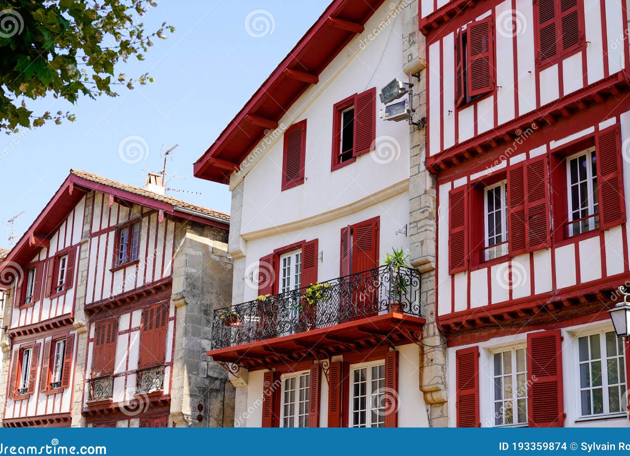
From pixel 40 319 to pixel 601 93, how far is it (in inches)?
774

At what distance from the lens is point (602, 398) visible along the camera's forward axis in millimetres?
13153

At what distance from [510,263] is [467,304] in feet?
3.58

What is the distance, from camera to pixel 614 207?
13314 millimetres

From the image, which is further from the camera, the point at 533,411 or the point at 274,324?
the point at 274,324

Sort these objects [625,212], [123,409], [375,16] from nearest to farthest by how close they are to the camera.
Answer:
[625,212]
[375,16]
[123,409]

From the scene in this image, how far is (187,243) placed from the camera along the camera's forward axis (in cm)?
2287

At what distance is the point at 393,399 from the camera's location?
16.4 meters

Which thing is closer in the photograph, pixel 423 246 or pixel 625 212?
pixel 625 212

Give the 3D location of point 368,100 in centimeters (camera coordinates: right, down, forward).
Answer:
(109, -261, 1890)

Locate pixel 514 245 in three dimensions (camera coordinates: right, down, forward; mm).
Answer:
(3179, 280, 14749)

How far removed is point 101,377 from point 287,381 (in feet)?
23.6

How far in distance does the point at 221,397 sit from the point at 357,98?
7.97 meters

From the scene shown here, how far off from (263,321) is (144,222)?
6.98 meters

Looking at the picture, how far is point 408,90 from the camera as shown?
1753 centimetres

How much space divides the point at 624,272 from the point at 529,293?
1.75 m

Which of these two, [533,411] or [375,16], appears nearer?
[533,411]

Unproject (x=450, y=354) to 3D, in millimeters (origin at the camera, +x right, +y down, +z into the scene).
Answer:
(2284, 2128, 15635)

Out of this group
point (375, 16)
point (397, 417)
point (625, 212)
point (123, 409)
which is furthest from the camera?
point (123, 409)

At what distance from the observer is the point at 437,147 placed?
16.7 meters

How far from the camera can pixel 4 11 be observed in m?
9.73

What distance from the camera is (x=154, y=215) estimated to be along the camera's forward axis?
24.4m

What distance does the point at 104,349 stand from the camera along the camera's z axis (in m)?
24.9
